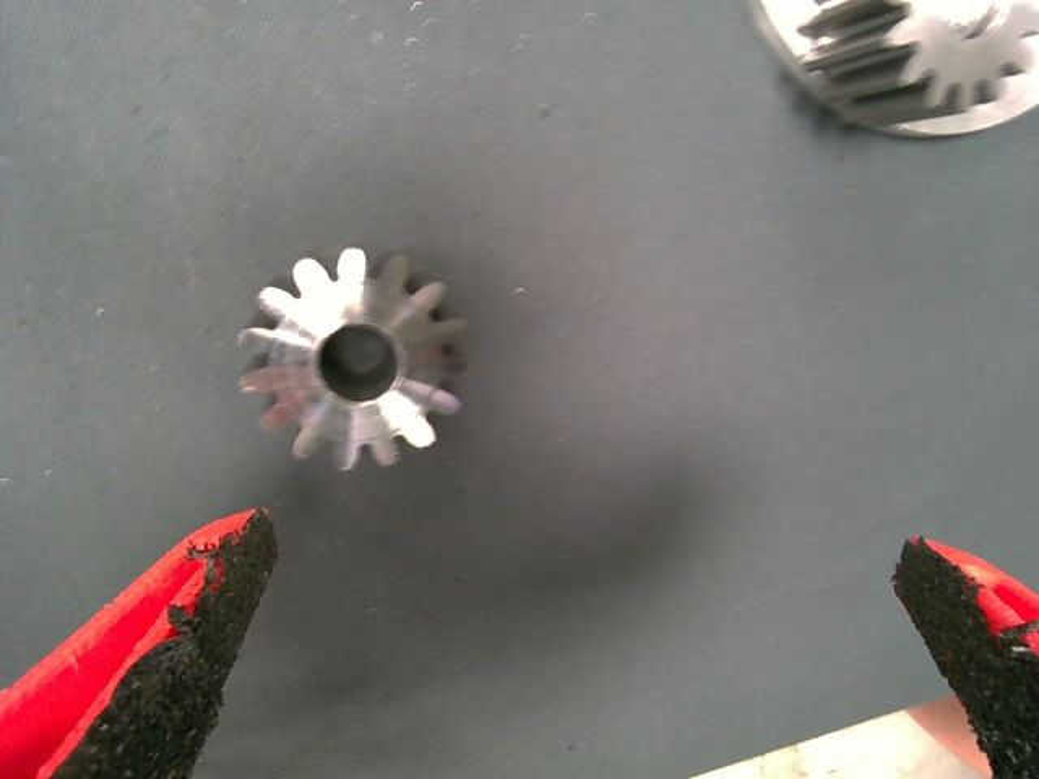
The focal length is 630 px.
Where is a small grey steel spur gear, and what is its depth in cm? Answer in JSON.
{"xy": [359, 364], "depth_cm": 12.8}
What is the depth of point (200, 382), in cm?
13.7
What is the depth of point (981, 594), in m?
0.08
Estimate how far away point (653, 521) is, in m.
0.18
